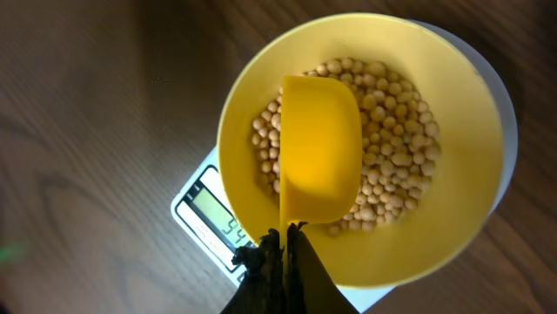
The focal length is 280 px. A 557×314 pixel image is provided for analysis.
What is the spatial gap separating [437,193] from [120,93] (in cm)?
24.9

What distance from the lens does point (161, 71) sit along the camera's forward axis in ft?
0.76

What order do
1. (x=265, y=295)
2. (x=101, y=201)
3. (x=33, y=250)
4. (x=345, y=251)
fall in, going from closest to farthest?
1. (x=265, y=295)
2. (x=345, y=251)
3. (x=101, y=201)
4. (x=33, y=250)

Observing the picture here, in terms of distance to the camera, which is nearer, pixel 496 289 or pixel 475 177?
pixel 475 177

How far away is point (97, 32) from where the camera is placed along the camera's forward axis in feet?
0.80

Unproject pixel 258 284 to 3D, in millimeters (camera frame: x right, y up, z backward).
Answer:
(-4, -31, -67)

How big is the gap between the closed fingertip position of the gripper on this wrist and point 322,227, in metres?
0.07

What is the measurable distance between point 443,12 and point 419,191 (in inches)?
4.64

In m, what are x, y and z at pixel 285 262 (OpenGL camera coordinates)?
(0.003, -0.029, -0.077)

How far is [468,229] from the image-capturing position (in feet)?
0.37

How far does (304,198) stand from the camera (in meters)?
0.10

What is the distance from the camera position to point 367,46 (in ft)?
0.44

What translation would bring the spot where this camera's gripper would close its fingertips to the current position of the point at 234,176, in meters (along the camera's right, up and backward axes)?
(-0.021, 0.024, -0.048)

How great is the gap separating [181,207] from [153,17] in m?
0.15

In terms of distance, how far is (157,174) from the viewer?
24.1 cm

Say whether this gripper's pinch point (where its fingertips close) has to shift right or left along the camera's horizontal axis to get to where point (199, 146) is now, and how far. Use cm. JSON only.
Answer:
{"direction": "left", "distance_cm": 6.1}

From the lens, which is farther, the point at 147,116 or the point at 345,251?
the point at 147,116

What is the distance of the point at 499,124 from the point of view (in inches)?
4.10

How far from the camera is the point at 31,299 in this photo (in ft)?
0.96

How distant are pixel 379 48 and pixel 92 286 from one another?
318 mm

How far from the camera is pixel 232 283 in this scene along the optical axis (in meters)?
0.23

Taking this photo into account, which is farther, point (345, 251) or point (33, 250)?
point (33, 250)

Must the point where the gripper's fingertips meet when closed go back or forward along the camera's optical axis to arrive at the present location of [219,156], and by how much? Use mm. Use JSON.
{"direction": "forward", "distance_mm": 42}

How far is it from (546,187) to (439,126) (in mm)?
97

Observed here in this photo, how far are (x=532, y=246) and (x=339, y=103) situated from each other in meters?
0.18

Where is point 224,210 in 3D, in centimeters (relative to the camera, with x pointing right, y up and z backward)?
(-3.7, -4.1, -20.8)

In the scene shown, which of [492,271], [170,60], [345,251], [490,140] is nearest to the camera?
[490,140]
